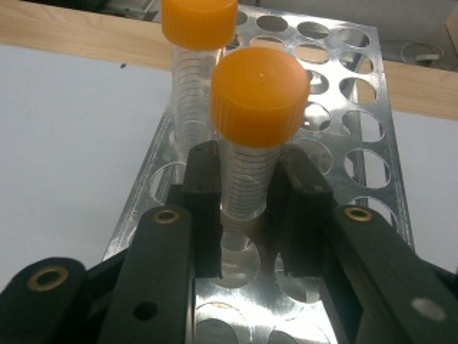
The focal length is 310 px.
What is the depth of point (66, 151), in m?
0.207
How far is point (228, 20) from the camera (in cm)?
7.6
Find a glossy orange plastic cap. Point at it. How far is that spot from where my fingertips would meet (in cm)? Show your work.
Where the fingertips would meet: at (246, 190), depth: about 11.2 cm
Glossy orange plastic cap: at (261, 85), depth: about 5.6 cm
Forward = object depth - fingertip depth = 5.6 - 11.2 = -5.6 cm
Right of the fingertips: about -0.2 cm
Down from the fingertips: about -2.2 cm
Total distance = sqrt(forward^2 + right^2 + down^2) = sqrt((-5.6)^2 + (-0.2)^2 + (-2.2)^2) = 6.0 cm
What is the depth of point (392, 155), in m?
0.129
